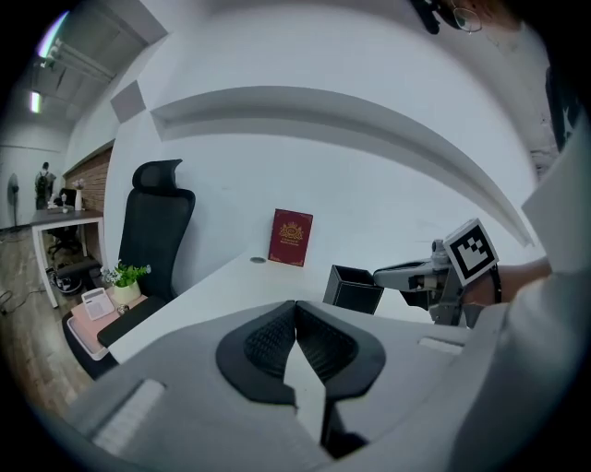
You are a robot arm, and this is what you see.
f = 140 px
What's the depth to the surface at [425, 226]? I need it in inches. Number only. -> 23.6
Depth of the surface at [406, 138] from the viewer? I need it in inches. Number only. -> 21.0
please estimate depth for the surface at [200, 248]
I need it in inches. Number only. -> 25.8
